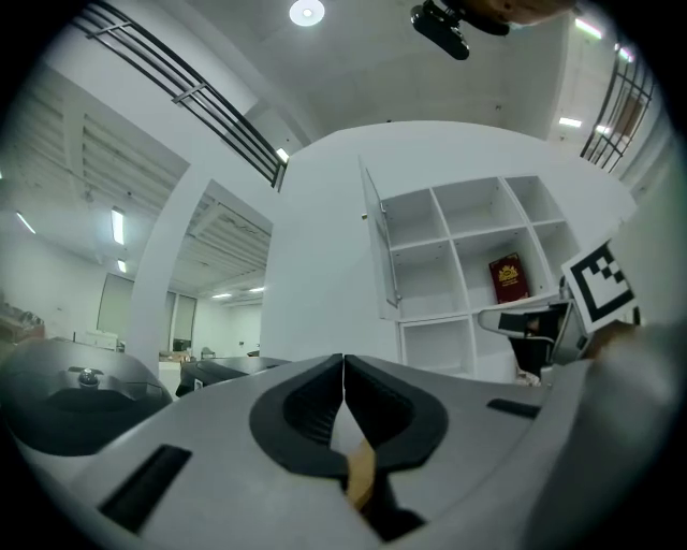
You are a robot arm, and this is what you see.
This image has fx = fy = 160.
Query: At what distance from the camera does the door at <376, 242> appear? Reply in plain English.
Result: About 0.45 m.
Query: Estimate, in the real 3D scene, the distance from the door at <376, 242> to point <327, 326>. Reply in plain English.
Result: I get 0.75 m.
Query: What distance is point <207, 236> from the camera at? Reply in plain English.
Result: Depth: 2.02 m.
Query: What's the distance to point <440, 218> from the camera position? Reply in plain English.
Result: About 0.69 m.
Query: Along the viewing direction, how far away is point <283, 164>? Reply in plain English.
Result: I'd say 2.21 m.
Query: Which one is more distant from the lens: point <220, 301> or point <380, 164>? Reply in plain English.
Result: Point <220, 301>, by depth.
